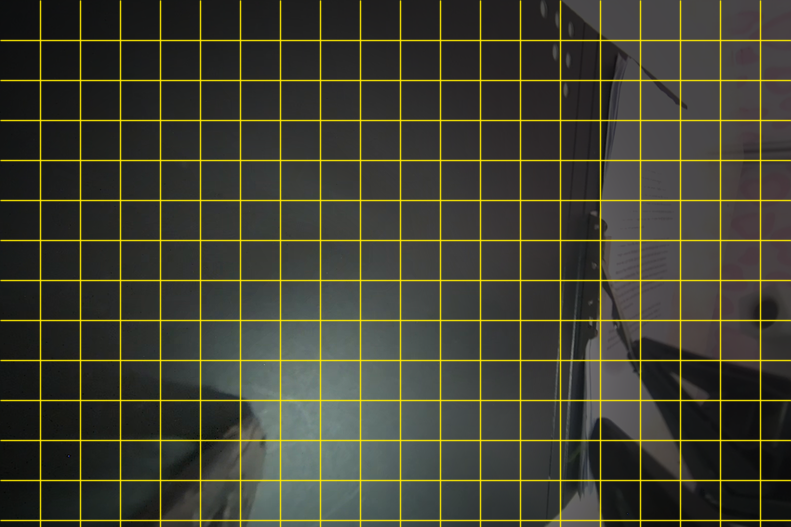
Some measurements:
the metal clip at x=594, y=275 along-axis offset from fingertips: 5.4 inches.
